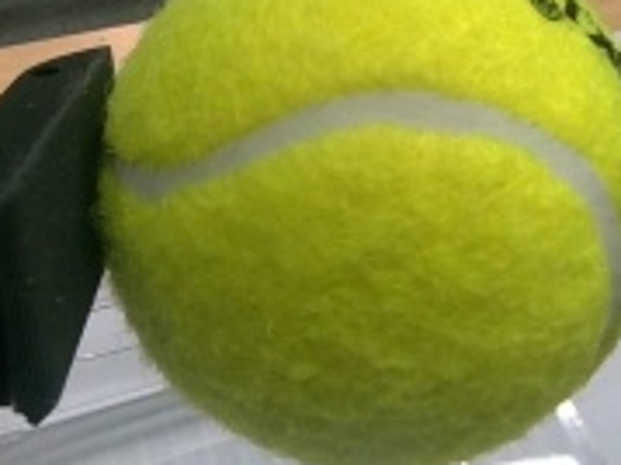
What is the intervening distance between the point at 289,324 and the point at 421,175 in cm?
2.1

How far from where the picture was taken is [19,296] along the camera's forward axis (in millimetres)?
78

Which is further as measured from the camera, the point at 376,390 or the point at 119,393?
the point at 119,393

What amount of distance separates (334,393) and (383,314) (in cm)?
1.1

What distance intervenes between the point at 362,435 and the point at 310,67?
0.132ft

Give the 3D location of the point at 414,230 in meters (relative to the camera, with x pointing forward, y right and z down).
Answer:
(0.073, 0.010, 0.000)

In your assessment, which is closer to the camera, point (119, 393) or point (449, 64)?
point (449, 64)

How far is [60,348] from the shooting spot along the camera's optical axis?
88 millimetres

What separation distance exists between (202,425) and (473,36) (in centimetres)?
19.7

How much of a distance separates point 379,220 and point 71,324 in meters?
0.041

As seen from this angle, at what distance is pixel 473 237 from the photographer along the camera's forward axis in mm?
73

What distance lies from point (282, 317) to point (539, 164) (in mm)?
30

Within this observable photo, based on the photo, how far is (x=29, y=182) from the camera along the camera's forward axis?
0.253 ft

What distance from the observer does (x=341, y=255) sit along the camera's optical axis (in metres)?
0.074

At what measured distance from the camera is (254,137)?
0.076 meters

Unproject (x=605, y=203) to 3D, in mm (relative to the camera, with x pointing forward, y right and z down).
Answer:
(79, 31, -3)

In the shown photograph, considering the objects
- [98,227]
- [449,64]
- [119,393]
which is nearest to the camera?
[449,64]

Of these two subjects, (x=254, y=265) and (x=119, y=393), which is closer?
(x=254, y=265)

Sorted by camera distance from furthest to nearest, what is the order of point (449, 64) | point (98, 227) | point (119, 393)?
point (119, 393) > point (98, 227) > point (449, 64)

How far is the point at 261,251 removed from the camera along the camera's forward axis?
0.077 metres

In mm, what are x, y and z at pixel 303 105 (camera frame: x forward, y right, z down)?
(74, -1, -13)

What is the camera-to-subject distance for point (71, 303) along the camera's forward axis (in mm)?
91

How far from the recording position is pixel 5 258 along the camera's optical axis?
0.249ft
